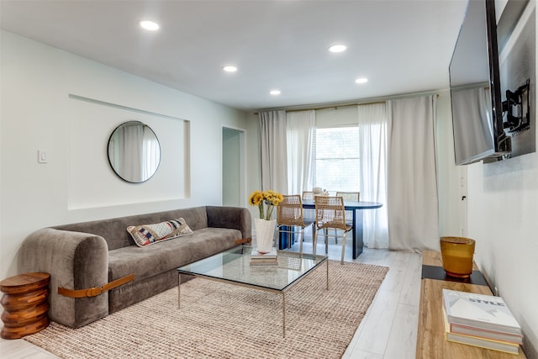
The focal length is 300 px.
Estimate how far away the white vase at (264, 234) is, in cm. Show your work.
Endpoints: (264, 219), (261, 253)
Real span ≈ 33.3 cm
Span in pixels = √((264 - 261)² + (253 - 219)²) = 34 px
Depth = focal length × real span / span in pixels = 300 × 33.3 / 34 = 293.8 cm
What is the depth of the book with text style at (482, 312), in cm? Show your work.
Endpoints: (443, 304), (514, 317)
Real span ≈ 27.5 cm
Span in pixels = √((514 - 443)² + (317 - 304)²) = 72 px
Depth = focal length × real span / span in pixels = 300 × 27.5 / 72 = 114.6 cm
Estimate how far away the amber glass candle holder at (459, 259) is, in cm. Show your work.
Endpoints: (457, 236), (457, 277)
Real span ≈ 24.1 cm
Span in pixels = 277 - 236 = 41 px
Depth = focal length × real span / span in pixels = 300 × 24.1 / 41 = 176.3 cm
